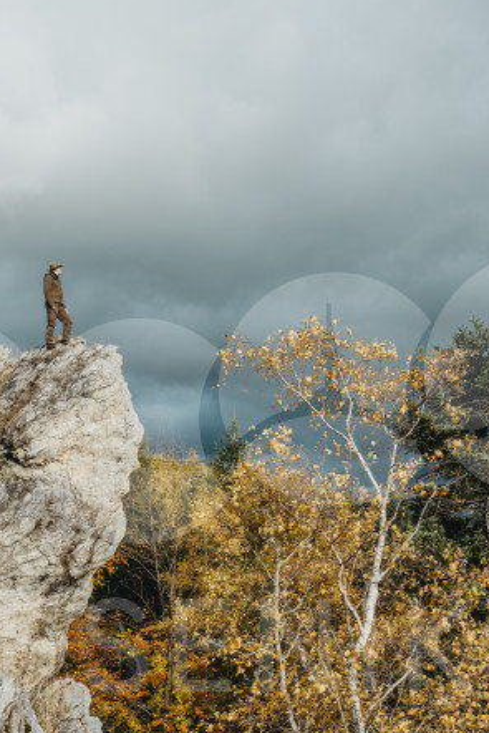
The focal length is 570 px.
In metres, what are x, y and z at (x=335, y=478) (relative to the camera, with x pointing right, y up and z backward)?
(2.20, -2.89, -13.22)

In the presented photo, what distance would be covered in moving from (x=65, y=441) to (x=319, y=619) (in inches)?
393

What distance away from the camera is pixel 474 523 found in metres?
19.1

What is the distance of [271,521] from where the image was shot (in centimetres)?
1471

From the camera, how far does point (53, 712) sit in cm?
1350

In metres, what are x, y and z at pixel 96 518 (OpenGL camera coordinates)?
(-4.89, -5.35, -18.33)

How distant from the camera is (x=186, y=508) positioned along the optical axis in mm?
26818

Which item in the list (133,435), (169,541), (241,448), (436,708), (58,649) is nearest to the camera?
(436,708)

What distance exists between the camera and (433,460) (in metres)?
15.5

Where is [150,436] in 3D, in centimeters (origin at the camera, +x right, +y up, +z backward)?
(-603, -520, -3639)

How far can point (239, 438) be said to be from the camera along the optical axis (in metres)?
35.9

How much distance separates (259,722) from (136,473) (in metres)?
19.2

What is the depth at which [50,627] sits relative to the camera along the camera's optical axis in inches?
664

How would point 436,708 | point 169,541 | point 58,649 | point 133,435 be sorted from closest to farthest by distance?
point 436,708 < point 58,649 < point 133,435 < point 169,541

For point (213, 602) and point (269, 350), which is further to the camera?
point (213, 602)

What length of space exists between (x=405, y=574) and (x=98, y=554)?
10.1 metres

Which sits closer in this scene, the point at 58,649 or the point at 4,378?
the point at 58,649

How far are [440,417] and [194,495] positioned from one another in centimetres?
1587

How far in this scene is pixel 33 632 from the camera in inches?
648

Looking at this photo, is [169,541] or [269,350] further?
[169,541]

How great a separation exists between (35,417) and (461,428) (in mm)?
14238

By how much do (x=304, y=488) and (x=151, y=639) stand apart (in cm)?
1094

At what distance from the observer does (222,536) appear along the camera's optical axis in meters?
16.2
